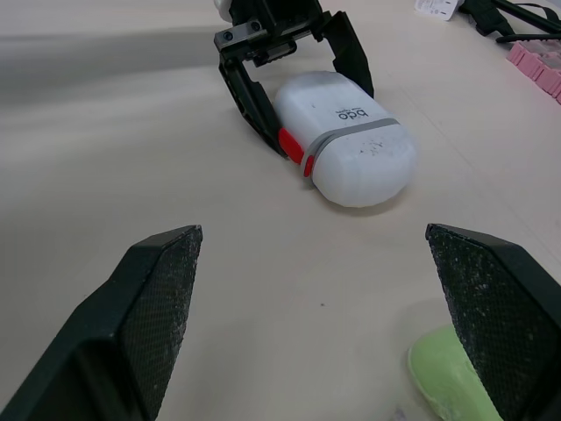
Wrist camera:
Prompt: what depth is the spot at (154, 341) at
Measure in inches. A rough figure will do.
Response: Its depth is about 3 in.

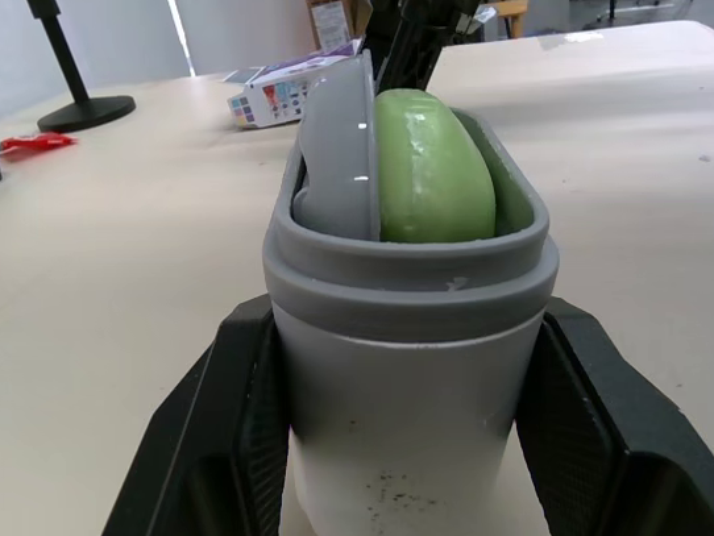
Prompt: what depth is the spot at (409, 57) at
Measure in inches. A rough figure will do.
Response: Its depth is about 10 in.

